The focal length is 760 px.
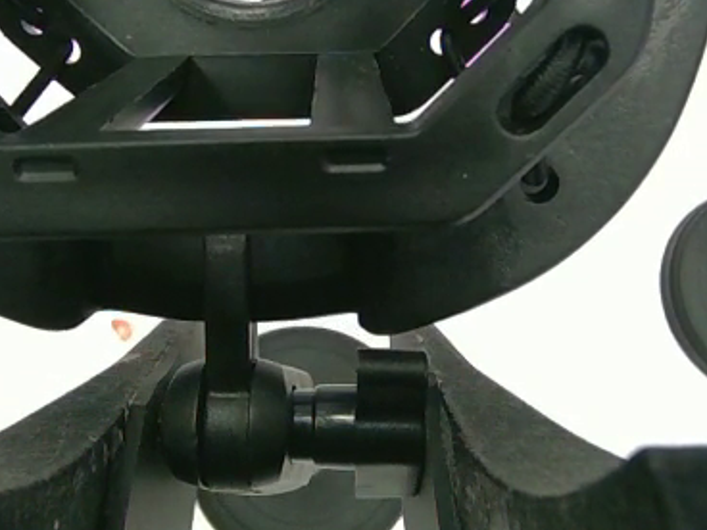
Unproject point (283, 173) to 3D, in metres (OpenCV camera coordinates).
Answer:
(-0.007, -0.009, 0.078)

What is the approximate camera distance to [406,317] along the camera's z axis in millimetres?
105

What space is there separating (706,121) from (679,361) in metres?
0.132

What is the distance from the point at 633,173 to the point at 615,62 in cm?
2.1

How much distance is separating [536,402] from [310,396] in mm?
296

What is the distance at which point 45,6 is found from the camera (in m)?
0.117

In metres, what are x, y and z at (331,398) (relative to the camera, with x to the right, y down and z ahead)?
(-0.003, 0.017, 0.098)

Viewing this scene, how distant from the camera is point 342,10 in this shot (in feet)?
0.383

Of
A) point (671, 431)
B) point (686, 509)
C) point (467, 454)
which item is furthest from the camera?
point (671, 431)

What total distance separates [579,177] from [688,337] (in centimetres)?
31.8

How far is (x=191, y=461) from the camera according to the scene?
77 mm

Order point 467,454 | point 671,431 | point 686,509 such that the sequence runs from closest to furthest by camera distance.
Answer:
point 686,509 → point 467,454 → point 671,431

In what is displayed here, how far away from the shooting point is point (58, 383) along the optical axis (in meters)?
0.364

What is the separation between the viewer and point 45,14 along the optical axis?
0.118 metres

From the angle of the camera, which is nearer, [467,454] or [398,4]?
[467,454]

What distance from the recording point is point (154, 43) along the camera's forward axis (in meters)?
0.119

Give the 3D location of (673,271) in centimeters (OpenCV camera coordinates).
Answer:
(16.0, 0.3, 38.2)

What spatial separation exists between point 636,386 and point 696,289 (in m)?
0.056

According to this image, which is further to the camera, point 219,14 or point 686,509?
point 219,14

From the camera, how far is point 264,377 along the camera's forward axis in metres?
0.106

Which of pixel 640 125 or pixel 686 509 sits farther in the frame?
pixel 640 125

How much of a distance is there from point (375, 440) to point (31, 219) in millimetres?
44

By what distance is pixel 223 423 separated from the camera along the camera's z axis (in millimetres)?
90
